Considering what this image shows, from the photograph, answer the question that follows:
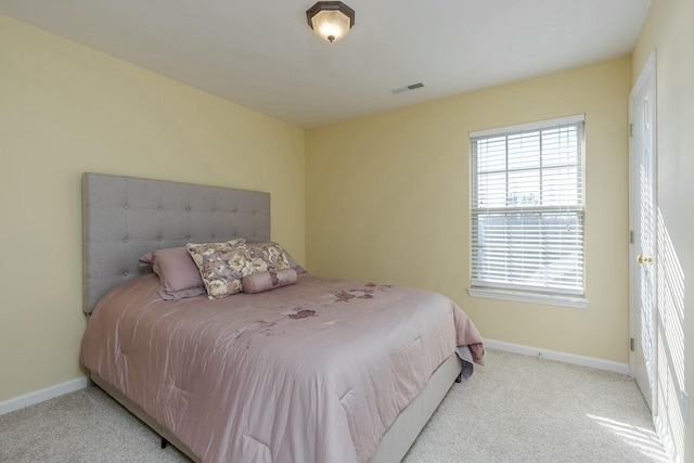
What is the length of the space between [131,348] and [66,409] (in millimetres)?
757

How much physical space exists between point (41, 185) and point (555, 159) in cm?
385

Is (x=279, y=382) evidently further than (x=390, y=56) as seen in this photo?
No

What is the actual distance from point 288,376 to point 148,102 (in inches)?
102

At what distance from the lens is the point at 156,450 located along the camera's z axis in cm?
170

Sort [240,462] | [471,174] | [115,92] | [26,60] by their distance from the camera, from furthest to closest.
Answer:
1. [471,174]
2. [115,92]
3. [26,60]
4. [240,462]

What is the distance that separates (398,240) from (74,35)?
3.09m

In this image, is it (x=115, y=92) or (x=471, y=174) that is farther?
(x=471, y=174)

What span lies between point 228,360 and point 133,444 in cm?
93

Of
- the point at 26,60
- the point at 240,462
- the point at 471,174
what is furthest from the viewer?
the point at 471,174

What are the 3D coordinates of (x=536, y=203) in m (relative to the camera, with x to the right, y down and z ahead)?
(1.65, -0.25, 2.83)

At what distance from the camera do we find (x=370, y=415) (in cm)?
129

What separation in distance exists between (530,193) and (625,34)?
1.22 metres

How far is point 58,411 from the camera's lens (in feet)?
6.71

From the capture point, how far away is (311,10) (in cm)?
185

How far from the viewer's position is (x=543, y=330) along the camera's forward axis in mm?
2816

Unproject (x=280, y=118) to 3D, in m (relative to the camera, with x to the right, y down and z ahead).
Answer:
(-0.78, -1.32, 3.81)

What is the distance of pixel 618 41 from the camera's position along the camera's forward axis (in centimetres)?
226

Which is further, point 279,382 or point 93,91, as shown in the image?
point 93,91

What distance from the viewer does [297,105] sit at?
11.1ft

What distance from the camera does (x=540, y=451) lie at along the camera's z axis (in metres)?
1.67

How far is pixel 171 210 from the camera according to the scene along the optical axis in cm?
272

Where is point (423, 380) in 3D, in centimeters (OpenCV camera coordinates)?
(41, 79, 173)
